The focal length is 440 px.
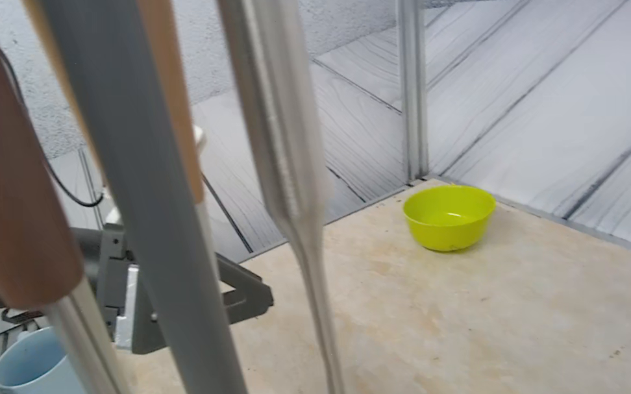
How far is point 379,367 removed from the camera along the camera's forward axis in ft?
1.46

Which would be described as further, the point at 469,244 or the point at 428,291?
the point at 469,244

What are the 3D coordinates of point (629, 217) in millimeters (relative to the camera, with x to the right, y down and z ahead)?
(363, 28, 584)

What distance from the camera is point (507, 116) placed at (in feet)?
2.28

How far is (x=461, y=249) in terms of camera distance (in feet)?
1.98

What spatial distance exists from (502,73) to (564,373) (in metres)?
0.41

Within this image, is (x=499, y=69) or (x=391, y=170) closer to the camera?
(x=499, y=69)

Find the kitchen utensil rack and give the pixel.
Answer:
[148, 183]

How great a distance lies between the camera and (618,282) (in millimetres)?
511

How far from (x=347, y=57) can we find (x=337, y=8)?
0.230 ft

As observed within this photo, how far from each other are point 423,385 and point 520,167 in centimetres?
38.5

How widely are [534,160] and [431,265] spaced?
21.5cm

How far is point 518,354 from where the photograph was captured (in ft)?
1.45

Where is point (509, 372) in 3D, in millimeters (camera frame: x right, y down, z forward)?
(176, 154, 422)

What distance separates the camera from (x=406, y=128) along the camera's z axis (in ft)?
2.73

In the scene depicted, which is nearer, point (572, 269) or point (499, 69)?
point (572, 269)

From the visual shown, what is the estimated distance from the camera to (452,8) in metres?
0.74

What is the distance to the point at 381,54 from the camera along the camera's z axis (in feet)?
2.60
